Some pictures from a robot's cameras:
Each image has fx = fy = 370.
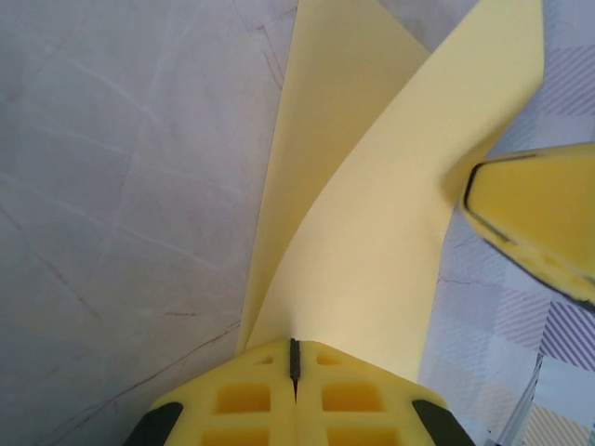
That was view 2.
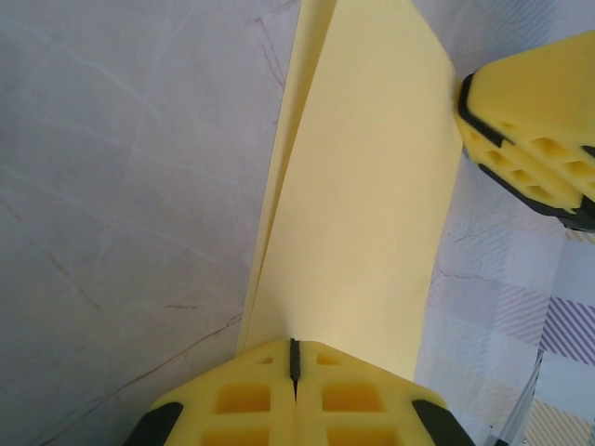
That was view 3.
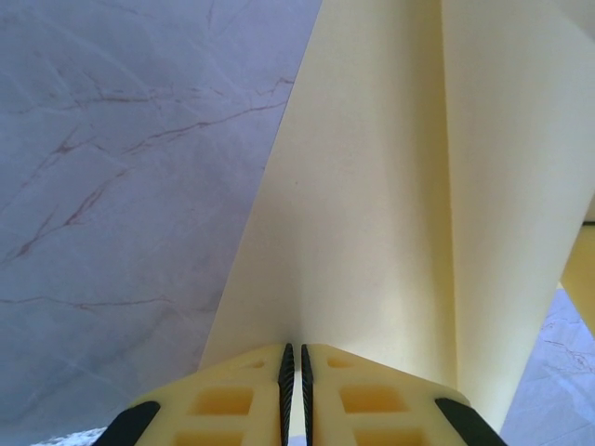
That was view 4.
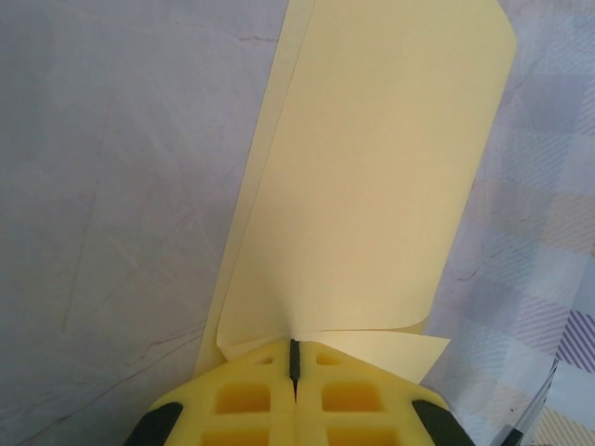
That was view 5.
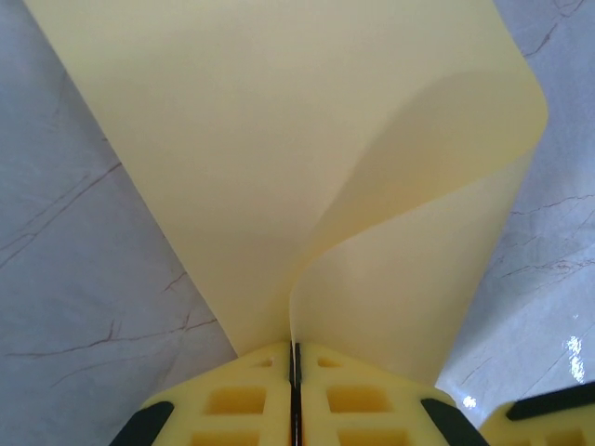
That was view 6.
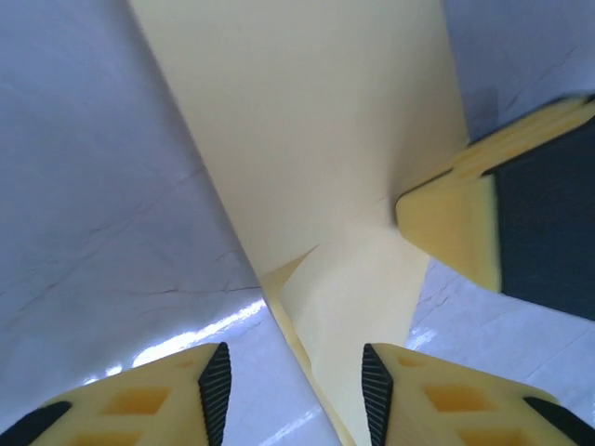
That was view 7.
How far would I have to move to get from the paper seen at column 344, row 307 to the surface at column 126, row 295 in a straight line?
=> 73 millimetres
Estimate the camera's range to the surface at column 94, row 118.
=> 89 millimetres
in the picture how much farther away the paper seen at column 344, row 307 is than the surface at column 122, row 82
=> 42 millimetres
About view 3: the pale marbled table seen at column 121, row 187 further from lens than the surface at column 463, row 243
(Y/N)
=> N
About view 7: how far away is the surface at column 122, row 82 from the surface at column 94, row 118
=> 11 millimetres
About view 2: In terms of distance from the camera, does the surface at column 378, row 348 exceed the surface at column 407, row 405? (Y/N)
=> Y
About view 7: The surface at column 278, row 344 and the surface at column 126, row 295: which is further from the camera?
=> the surface at column 278, row 344
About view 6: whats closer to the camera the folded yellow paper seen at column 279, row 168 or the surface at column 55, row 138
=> the surface at column 55, row 138
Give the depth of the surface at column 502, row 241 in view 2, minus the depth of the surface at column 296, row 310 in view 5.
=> 30 millimetres
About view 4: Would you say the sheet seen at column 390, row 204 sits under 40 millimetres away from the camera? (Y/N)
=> N
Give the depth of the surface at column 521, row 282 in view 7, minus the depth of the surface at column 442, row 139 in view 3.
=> -36 millimetres
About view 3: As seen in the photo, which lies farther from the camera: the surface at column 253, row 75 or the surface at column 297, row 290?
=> the surface at column 297, row 290
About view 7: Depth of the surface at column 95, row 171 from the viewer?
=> 92 millimetres
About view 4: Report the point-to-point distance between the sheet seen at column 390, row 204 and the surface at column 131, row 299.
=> 62 millimetres
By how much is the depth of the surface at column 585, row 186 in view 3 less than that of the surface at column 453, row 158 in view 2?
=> 26 millimetres
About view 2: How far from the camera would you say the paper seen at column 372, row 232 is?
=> 112 millimetres
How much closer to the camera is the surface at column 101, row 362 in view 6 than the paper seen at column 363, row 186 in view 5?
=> 26 millimetres
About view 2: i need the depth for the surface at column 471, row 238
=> 185 millimetres
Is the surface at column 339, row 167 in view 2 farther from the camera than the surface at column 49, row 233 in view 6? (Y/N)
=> Y
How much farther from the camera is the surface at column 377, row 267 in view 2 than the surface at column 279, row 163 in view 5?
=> 44 millimetres
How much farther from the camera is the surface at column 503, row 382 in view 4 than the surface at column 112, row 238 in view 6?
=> 64 millimetres
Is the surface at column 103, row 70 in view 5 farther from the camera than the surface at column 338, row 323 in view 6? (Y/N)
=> N
